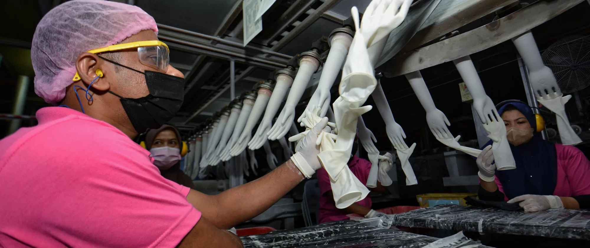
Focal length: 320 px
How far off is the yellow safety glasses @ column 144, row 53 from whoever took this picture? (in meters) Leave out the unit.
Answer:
0.625
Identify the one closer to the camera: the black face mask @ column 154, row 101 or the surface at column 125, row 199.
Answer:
surface at column 125, row 199
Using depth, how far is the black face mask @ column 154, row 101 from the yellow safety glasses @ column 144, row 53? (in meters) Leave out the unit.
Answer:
0.092
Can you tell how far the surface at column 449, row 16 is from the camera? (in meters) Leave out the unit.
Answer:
0.608
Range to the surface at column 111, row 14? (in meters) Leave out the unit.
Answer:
0.603
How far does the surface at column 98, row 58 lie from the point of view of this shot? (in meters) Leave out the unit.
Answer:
0.589
